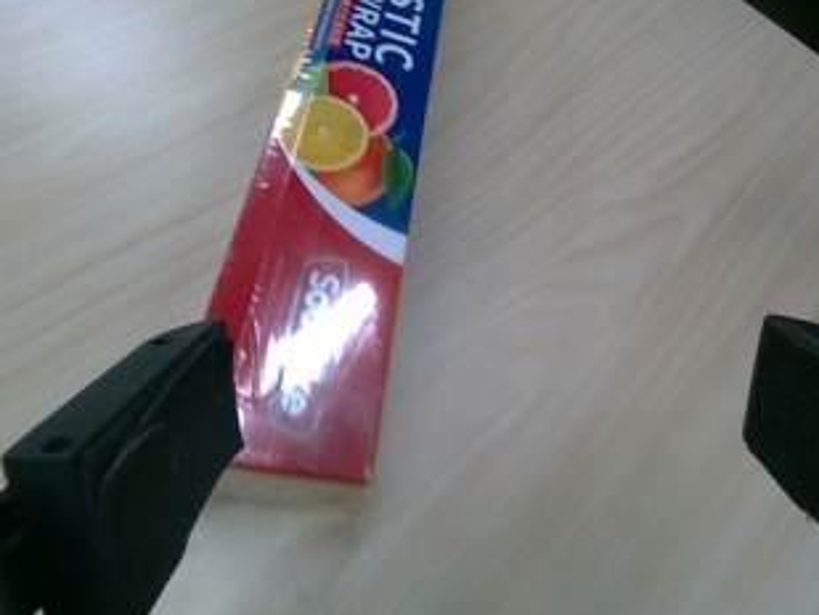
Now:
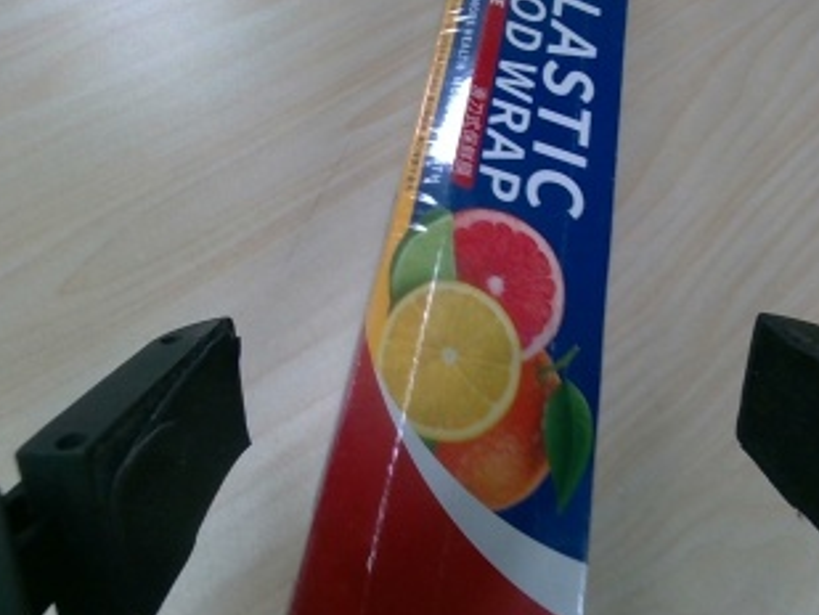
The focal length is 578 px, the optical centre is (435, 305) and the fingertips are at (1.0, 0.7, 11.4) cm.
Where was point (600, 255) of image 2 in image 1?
[423, 90]
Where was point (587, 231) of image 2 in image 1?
[415, 78]
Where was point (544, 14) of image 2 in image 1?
out of view
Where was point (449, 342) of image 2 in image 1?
[323, 124]
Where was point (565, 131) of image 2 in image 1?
[403, 25]
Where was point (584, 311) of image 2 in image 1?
[410, 116]
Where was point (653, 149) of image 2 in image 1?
[497, 77]
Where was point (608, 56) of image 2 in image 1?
out of view
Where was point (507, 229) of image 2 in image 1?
[362, 72]
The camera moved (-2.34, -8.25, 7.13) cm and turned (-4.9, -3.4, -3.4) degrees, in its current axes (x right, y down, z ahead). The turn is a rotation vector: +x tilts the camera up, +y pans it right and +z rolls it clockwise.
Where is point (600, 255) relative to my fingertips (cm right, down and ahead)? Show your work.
Same point in image 1: (423, 90)
Lens distortion: small
With the camera's turn undone = (423, 90) rotated by (4.9, 3.4, 3.4) degrees = (472, 32)
Disparity in y = 32 - 255 = -223 px
Pixels from centre = 32 - 305 = -273 px
Depth = (focal length · move down - pixels from centre · move ahead) / disparity = (578 · (-8.25) - (-273) · 7.13) / (-223) = (-4768.5 - (-1946.49)) / (-223) = -2822.01 / (-223) = 12.7 cm
Right of the camera = (x - centre x) · depth / focal length = (600 - 435) · 12.7 / 578 = 3.6 cm
Down from the camera = (y - centre y) · depth / focal length = (255 - 305) · 12.7 / 578 = -1.1 cm
From the fingertips = (right, down, depth) - fingertips = (3.6, -1.1, 12.7) - (1.0, 0.7, 11.4) = (2.6, -1.8, 1.3) cm
Would the fingertips close on that exact spot? no
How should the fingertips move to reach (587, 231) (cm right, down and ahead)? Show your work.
Same point in image 1: (415, 78)
Lens distortion: small
With the camera's turn undone = (415, 78) rotated by (4.9, 3.4, 3.4) degrees = (465, 19)
Disparity in y = 19 - 231 = -212 px
Pixels from centre = 19 - 305 = -286 px
Depth = (focal length · move down - pixels from centre · move ahead) / disparity = (578 · (-8.25) - (-286) · 7.13) / (-212) = (-4768.5 - (-2039.18)) / (-212) = -2729.32 / (-212) = 12.9 cm
Right of the camera = (x - centre x) · depth / focal length = (587 - 435) · 12.9 / 578 = 3.4 cm
Down from the camera = (y - centre y) · depth / focal length = (231 - 305) · 12.9 / 578 = -1.7 cm
From the fingertips = (right, down, depth) - fingertips = (3.4, -1.7, 12.9) - (1.0, 0.7, 11.4) = (2.4, -2.4, 1.5) cm
Would the fingertips close on that exact spot? no
